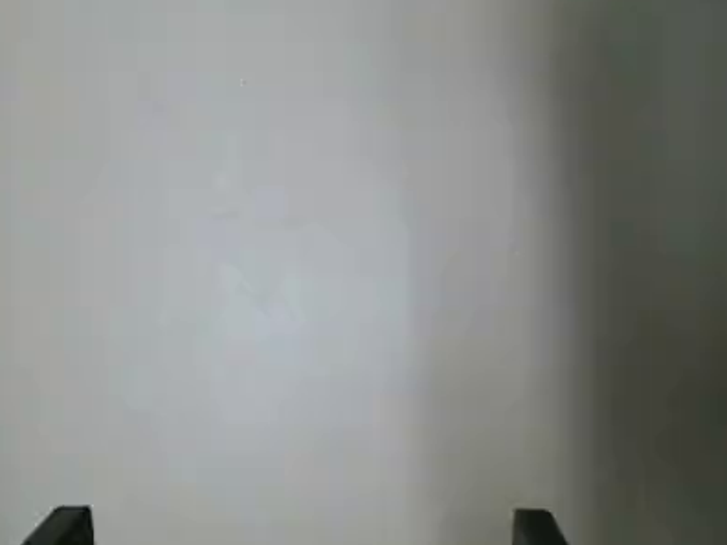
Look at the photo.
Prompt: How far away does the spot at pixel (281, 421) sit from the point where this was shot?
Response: approx. 63.3 cm

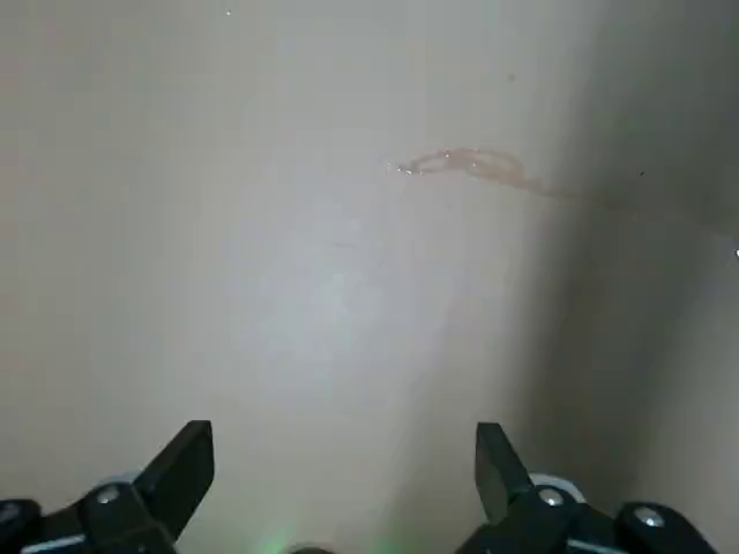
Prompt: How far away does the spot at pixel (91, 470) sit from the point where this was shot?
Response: approx. 74.4 cm

